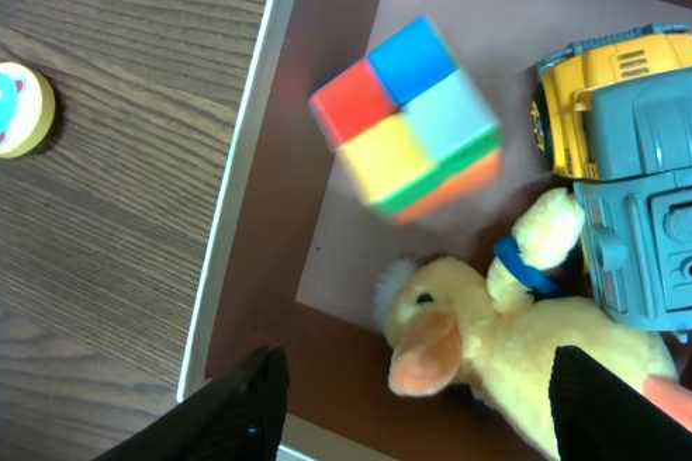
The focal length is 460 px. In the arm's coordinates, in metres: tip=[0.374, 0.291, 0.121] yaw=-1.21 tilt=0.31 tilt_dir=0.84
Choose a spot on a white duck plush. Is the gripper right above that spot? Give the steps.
White duck plush: pixel (469, 332)
Where the gripper would land: (450, 238)
Gap right in the picture ≈ 0.011 m
Gap up in the picture ≈ -0.024 m
Picture right, in the arm's axes = (cos(yaw), sin(yaw)) = (cos(-1.21), sin(-1.21)) = (0.353, -0.936)
Picture up, in the arm's axes = (-sin(yaw), cos(yaw)) = (0.936, 0.353)
Move = gap right * picture right + gap up * picture up = 0.011 * (0.353, -0.936) + (-0.024) * (0.936, 0.353) = (-0.019, -0.019) m
Goal = tip + move = (0.374, 0.291) + (-0.019, -0.019) = (0.355, 0.272) m
Distance to move = sqrt((-0.019)^2 + (-0.019)^2) = 0.027 m
Lined up (within 0.02 m)? 0.027 >= 0.02, so no
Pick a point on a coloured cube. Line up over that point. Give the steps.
Coloured cube: pixel (404, 114)
Where the gripper would land: (450, 238)
Gap right in the picture ≈ -0.013 m
Gap up in the picture ≈ 0.055 m
Picture right, in the arm's axes = (cos(yaw), sin(yaw)) = (cos(-1.21), sin(-1.21)) = (0.353, -0.936)
Picture up, in the arm's axes = (-sin(yaw), cos(yaw)) = (0.936, 0.353)
Move = gap right * picture right + gap up * picture up = -0.013 * (0.353, -0.936) + 0.055 * (0.936, 0.353) = (0.047, 0.032) m
Goal = tip + move = (0.374, 0.291) + (0.047, 0.032) = (0.421, 0.323) m
Distance to move = sqrt(0.047^2 + 0.032^2) = 0.057 m
Lined up already (within 0.02 m)? 0.057 >= 0.02, so no
